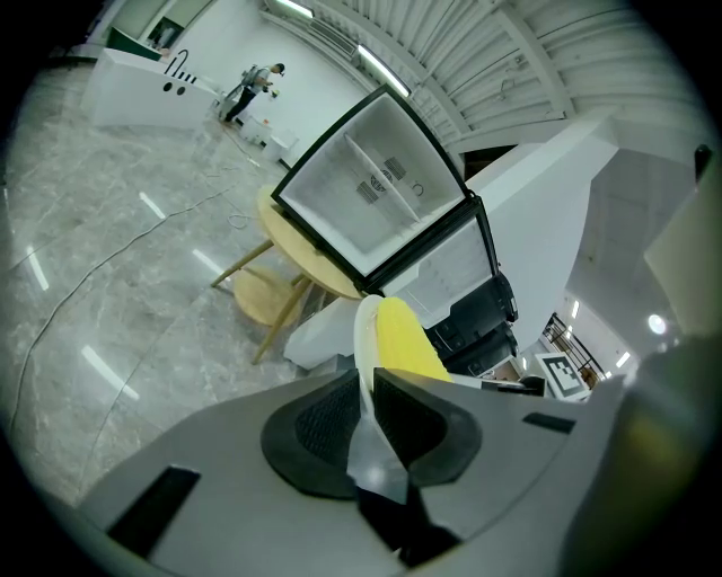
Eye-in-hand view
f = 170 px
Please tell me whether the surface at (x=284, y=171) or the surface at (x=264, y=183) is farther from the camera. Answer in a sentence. I think the surface at (x=284, y=171).
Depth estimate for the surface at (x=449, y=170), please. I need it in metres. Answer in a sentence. It's 0.411m away.
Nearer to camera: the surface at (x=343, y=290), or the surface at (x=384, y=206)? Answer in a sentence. The surface at (x=343, y=290) sits closer.
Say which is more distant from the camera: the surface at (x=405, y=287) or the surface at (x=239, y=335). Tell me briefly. The surface at (x=239, y=335).
